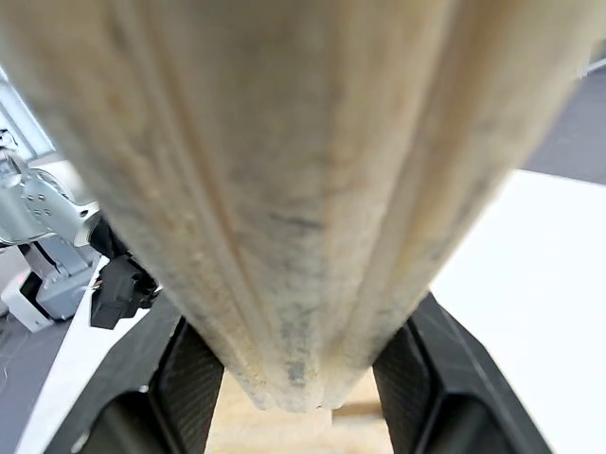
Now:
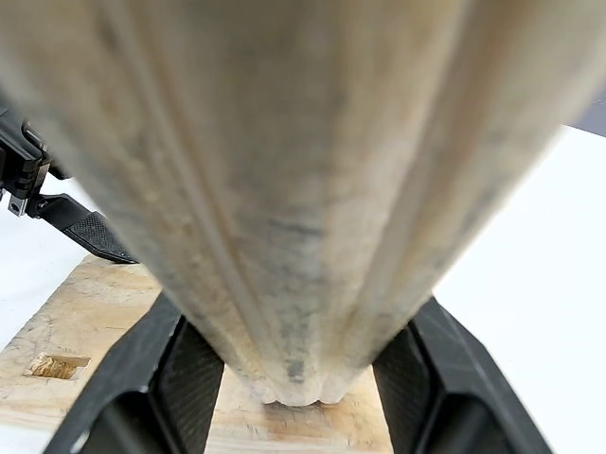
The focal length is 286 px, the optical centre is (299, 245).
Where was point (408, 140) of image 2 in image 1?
moved
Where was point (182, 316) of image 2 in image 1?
on the gripper
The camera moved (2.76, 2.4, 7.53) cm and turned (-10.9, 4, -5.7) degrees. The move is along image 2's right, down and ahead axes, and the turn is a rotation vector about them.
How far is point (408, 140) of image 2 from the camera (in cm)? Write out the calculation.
Same point in image 1: it moved, so can't triangulate
Depth by eye ≈ 3.6 cm
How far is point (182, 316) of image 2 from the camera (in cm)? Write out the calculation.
Same point in image 1: it moves with the camera, so can't triangulate
Depth by eye ≈ 6.4 cm
